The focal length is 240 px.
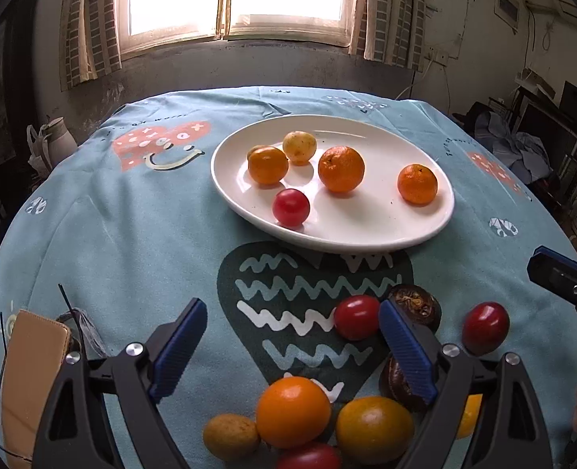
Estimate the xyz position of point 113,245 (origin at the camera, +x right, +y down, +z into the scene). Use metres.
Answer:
(-0.151, 0.010, 0.171)

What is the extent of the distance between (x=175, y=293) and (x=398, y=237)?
0.593 ft

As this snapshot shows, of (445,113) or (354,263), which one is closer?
(354,263)

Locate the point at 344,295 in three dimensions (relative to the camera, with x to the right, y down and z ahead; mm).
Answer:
(39, 42, 163)

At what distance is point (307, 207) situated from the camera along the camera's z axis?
0.189 m

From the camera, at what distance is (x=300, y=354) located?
0.132 m

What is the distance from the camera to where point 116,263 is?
16.0cm

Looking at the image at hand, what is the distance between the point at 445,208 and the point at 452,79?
4.325 ft

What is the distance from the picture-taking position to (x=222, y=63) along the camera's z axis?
826 millimetres

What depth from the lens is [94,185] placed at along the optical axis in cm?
21.6

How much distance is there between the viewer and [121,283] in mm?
149

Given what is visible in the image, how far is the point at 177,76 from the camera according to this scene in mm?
821

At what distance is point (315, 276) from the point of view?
17.3cm

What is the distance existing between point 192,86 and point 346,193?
3.305ft

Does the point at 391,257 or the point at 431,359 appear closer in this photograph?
the point at 431,359

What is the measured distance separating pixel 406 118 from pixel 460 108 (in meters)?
1.053

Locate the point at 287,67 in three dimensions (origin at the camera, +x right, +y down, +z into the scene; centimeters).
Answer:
(-0.5, -72.6, 87.9)

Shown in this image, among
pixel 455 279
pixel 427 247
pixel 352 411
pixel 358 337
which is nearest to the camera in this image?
pixel 352 411

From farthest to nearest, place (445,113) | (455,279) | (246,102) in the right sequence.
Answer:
(445,113), (246,102), (455,279)

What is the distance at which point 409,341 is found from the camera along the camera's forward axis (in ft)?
0.256

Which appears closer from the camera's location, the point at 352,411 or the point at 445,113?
the point at 352,411

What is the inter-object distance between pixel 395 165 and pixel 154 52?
109.3 centimetres

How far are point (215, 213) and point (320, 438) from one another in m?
0.189
